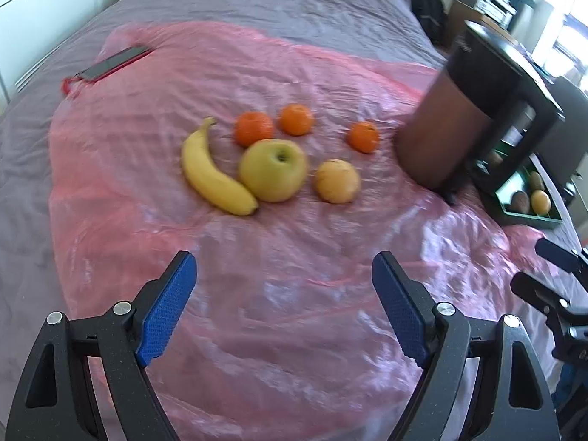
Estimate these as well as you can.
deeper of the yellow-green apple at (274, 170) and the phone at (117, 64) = phone
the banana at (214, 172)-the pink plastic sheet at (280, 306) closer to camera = pink plastic sheet
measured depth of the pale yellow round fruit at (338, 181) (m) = 0.282
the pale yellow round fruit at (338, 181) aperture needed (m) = 0.056
